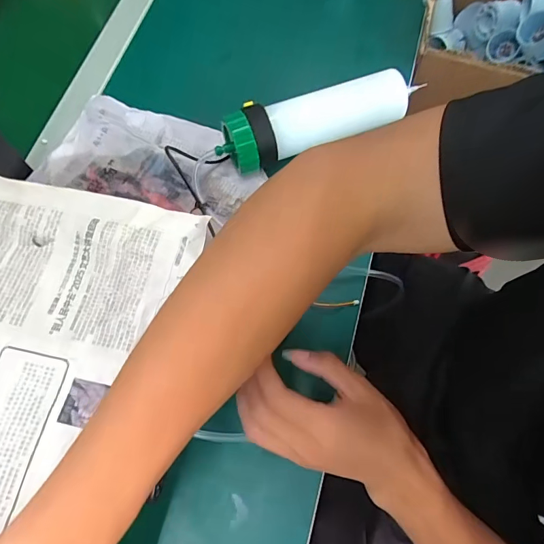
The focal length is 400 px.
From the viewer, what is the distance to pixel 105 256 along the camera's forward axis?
0.982 ft

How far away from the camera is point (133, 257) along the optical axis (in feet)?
0.970

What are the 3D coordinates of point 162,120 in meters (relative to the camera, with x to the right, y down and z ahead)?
(-0.125, -0.174, 0.452)

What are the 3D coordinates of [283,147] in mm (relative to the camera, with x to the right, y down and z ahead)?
(13, -134, 425)

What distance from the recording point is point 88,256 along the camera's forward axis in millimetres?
302

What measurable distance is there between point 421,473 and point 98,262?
0.933ft

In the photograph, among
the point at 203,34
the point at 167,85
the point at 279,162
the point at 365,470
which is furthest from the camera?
the point at 167,85

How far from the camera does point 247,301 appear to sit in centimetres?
19.5

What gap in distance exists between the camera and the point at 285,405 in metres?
0.261

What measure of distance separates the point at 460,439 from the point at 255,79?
30.79 inches

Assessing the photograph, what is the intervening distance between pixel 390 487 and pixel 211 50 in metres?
0.765

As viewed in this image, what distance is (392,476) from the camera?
0.926ft

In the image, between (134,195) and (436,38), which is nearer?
(134,195)

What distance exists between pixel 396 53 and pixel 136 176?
0.723 m

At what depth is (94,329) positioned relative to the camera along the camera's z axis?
0.283 metres

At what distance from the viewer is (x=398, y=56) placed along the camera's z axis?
889 mm

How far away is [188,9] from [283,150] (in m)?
0.430

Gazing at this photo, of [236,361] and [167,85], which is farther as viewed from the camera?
[167,85]

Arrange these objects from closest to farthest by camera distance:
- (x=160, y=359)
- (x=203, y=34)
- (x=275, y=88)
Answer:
(x=160, y=359) < (x=203, y=34) < (x=275, y=88)

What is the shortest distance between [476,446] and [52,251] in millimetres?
411

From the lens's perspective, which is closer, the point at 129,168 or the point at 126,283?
the point at 126,283

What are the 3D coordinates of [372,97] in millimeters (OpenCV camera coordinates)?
(109, -189, 429)

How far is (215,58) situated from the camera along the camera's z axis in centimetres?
77.1
